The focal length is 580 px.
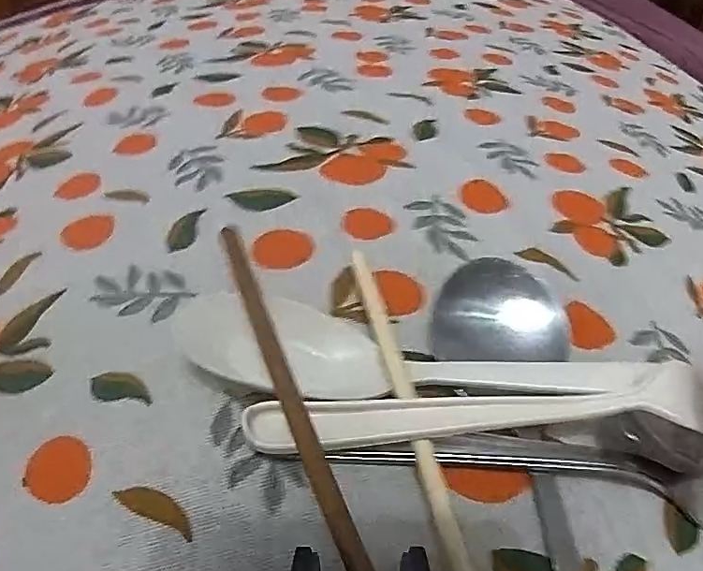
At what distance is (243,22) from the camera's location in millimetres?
395

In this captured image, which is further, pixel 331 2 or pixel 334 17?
pixel 331 2

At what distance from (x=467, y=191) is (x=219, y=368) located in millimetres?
134

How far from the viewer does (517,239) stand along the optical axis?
217 millimetres

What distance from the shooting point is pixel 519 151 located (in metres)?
0.269

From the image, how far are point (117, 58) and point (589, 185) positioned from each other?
0.992 ft

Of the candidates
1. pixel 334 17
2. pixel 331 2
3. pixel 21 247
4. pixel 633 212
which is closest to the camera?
pixel 21 247

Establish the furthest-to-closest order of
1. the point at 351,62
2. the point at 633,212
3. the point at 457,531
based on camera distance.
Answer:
the point at 351,62 > the point at 633,212 > the point at 457,531

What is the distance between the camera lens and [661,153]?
295mm

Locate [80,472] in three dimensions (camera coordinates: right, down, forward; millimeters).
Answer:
(-74, 47, 137)

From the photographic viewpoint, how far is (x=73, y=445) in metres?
0.143

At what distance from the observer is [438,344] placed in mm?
166

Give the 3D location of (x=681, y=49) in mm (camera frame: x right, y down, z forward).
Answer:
(533, -430, 796)

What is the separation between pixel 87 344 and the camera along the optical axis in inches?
6.69

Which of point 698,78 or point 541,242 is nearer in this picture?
point 541,242

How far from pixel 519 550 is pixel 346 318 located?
8.7 centimetres

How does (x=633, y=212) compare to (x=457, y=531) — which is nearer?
(x=457, y=531)

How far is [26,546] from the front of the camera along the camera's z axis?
120 mm

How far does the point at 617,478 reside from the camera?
14.4 centimetres

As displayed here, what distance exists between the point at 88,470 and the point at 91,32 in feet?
1.294

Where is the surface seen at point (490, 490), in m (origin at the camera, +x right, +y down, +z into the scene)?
(0.036, 0.052, 0.140)

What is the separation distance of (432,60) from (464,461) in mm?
283

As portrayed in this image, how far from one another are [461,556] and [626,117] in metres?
0.303
